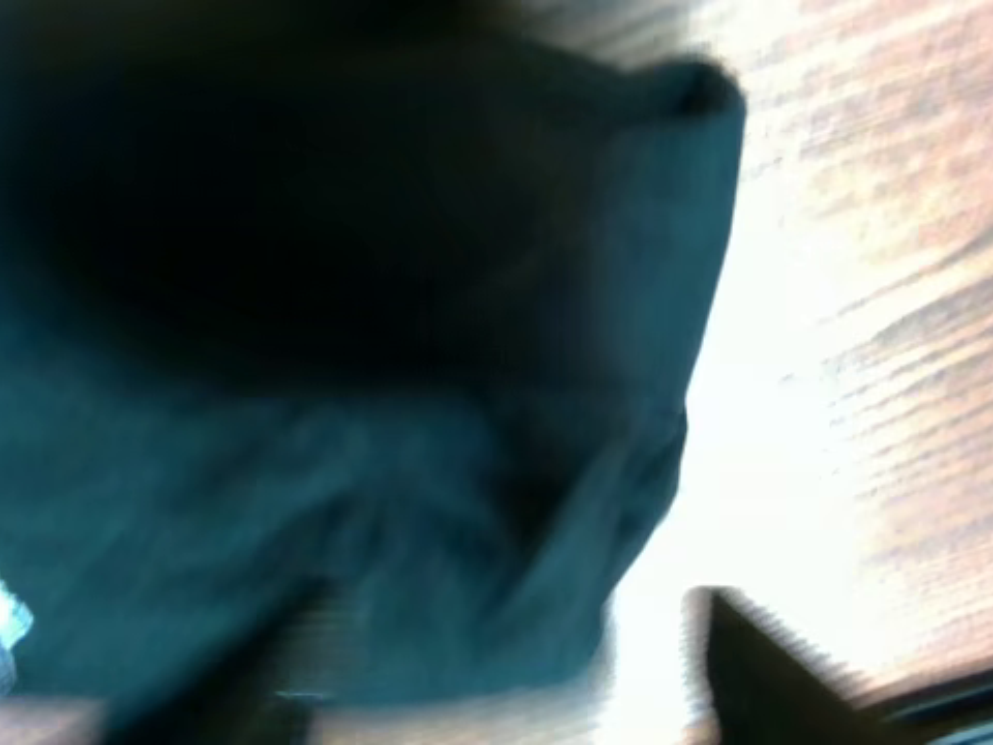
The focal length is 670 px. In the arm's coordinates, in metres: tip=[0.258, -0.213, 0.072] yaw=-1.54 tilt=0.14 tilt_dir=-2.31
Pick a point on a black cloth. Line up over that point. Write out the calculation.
Black cloth: pixel (284, 303)
Spot straight below the gripper: (493, 385)
Error right in the picture ≈ -0.042 m
Error up in the picture ≈ 0.018 m
Picture right, in the arm's axes = (cos(yaw), sin(yaw)) = (cos(-1.54), sin(-1.54)) = (0.031, -1.000)
Picture up, in the arm's axes = (-sin(yaw), cos(yaw)) = (1.000, 0.031)
Move = error right * picture right + error up * picture up = -0.042 * (0.031, -1.000) + 0.018 * (1.000, 0.031) = (0.017, 0.043) m
Goal = tip + move = (0.258, -0.213) + (0.017, 0.043) = (0.275, -0.170) m
Length of the move = sqrt(0.017^2 + 0.043^2) = 0.046 m
Lined up before moving (within 0.02 m)? 0.046 >= 0.02, so no
